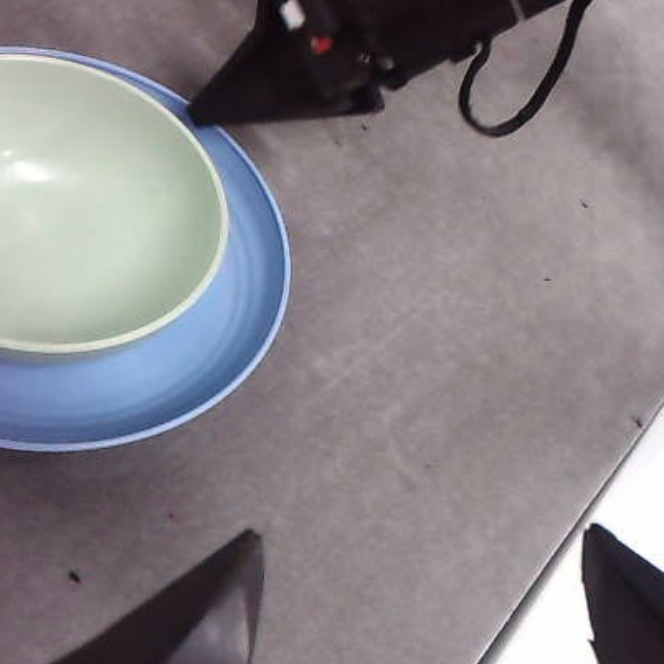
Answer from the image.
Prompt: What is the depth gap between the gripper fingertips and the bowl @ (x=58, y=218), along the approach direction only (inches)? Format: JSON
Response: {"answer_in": 8.8}

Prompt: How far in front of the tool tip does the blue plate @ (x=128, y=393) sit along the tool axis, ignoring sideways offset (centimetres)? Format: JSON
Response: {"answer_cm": 17.8}

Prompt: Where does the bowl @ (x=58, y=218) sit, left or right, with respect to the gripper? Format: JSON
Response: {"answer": "left"}

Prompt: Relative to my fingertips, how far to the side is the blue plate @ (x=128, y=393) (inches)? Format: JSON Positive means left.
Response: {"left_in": 4.8}

